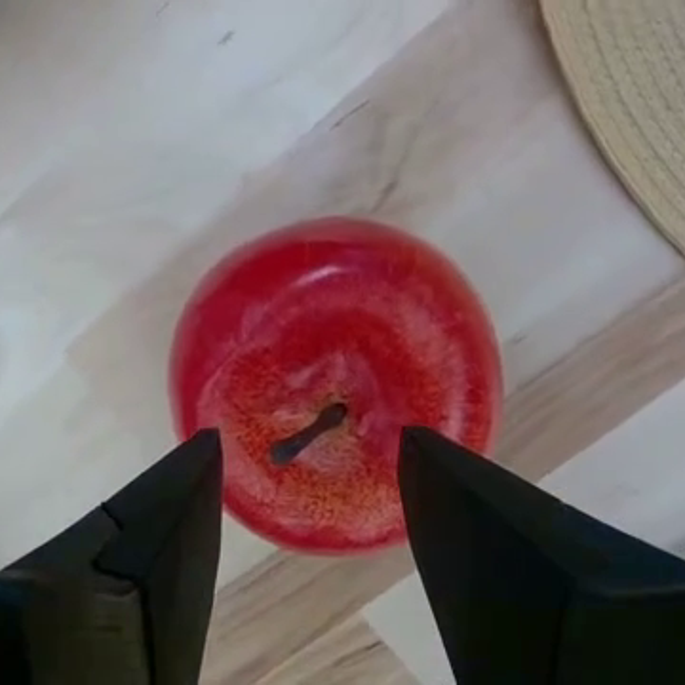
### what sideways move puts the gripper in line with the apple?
0.6 centimeters right.

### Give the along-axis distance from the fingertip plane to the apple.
2.1 centimeters.

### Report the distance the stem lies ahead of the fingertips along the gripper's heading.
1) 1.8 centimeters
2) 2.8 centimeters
1) 1.8 centimeters

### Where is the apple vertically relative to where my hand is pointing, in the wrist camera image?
1.0 centimeters up.

